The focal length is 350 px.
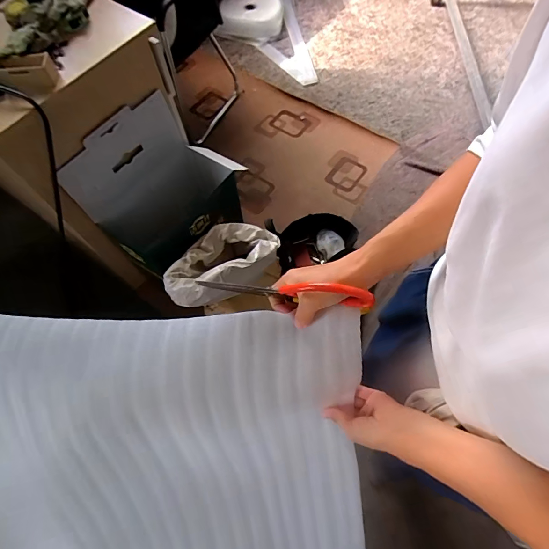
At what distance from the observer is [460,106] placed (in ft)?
5.870

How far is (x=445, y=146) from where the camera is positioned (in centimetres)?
166.1

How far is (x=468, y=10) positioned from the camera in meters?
2.161

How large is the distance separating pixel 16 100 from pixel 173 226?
54.6 cm

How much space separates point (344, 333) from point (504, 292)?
7.43 inches

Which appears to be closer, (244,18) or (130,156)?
(130,156)

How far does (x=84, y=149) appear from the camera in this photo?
92.4 centimetres

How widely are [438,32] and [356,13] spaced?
527 mm

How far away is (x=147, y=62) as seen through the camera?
37.71 inches

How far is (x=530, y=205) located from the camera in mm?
187

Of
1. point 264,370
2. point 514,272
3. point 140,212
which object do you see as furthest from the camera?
point 140,212

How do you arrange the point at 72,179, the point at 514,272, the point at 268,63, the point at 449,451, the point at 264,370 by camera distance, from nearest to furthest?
the point at 514,272 < the point at 449,451 < the point at 264,370 < the point at 72,179 < the point at 268,63

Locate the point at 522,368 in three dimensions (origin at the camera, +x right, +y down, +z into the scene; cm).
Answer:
(14.8, 5.6, 19.8)

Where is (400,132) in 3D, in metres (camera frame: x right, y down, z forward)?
(0.632, -0.702, 1.743)

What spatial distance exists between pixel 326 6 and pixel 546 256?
2.824 m

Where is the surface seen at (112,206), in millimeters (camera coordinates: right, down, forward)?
(-475, -198, 1081)

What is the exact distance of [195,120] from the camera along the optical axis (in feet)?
6.252

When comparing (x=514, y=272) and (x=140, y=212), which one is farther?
(x=140, y=212)

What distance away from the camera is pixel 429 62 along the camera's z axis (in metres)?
2.000

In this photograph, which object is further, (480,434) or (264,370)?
(264,370)

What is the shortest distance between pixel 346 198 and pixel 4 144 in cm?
119.4

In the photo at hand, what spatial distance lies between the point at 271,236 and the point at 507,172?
98.1 centimetres

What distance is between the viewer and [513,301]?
203 mm
